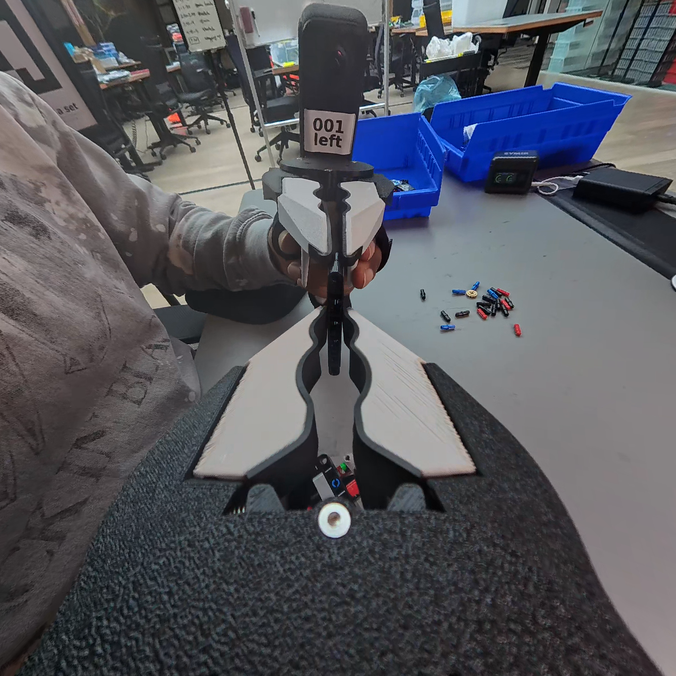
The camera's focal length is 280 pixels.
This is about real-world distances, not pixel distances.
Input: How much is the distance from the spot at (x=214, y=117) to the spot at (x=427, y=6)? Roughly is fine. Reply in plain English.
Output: Somewhere around 3.38 m.
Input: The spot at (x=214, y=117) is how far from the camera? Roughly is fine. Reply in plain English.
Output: Roughly 4.39 m.
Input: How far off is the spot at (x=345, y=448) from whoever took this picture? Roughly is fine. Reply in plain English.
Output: Roughly 0.25 m.
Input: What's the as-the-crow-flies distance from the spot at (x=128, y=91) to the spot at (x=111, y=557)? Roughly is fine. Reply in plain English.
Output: Somewhere around 5.37 m.
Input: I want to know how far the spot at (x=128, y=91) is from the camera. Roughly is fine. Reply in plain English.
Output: About 3.56 m.
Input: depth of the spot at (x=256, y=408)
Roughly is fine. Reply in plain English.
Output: Close to 0.08 m.
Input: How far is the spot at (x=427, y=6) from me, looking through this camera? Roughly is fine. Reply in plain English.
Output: It's about 2.42 m away.
